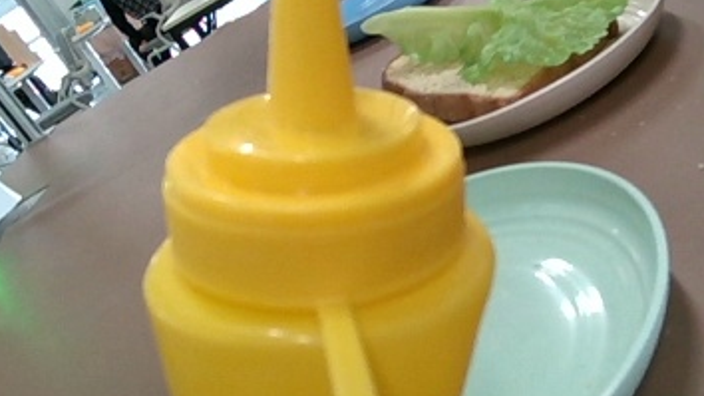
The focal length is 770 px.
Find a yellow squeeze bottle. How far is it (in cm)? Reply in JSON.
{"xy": [317, 283], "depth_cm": 8.6}
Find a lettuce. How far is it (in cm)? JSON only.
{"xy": [516, 34], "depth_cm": 45.9}
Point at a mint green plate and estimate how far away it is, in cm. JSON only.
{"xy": [573, 317], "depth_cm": 27.3}
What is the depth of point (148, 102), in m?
1.261
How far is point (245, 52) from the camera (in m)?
1.201
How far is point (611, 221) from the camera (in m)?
0.299
